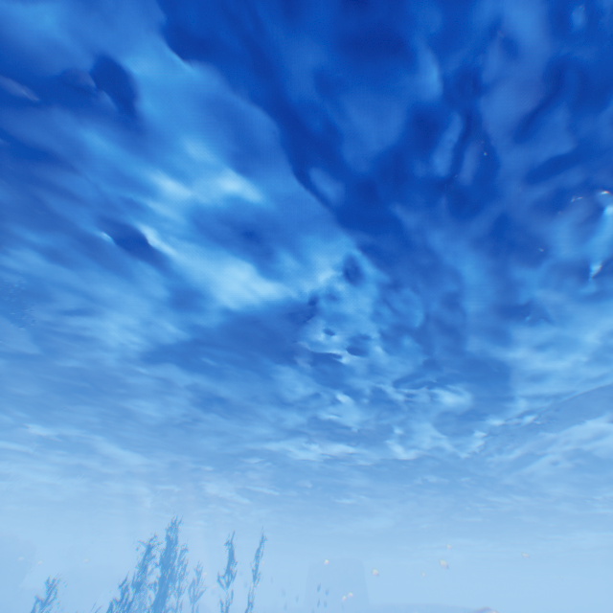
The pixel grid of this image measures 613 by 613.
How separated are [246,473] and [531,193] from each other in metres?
24.6

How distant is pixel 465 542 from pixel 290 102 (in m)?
52.4

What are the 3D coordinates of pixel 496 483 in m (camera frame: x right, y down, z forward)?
(13.92, 12.94, 22.44)

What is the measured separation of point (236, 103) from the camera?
20.7 feet

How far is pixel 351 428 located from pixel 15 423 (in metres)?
20.4

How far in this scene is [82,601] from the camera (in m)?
38.3

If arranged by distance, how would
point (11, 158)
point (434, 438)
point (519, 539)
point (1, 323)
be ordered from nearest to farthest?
1. point (11, 158)
2. point (1, 323)
3. point (434, 438)
4. point (519, 539)

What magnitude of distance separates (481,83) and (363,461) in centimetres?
2069

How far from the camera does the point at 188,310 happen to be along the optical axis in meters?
10.8

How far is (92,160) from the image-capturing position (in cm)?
727

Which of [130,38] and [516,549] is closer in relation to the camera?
[130,38]

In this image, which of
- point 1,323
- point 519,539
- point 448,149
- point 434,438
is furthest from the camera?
point 519,539

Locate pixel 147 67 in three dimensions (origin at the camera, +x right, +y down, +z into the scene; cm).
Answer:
(-308, -464, 595)

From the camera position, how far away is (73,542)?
2297 inches

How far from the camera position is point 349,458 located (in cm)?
2027

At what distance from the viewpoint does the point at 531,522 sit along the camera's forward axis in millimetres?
30359

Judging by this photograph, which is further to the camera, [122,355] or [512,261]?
[122,355]

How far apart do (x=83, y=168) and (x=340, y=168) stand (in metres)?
6.18

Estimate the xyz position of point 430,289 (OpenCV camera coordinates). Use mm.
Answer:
(3892, -526, 9617)

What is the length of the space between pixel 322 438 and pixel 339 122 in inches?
650

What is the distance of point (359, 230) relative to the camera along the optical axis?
8.25 metres

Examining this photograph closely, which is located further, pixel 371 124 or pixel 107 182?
pixel 107 182

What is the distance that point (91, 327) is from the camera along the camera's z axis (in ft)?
38.5
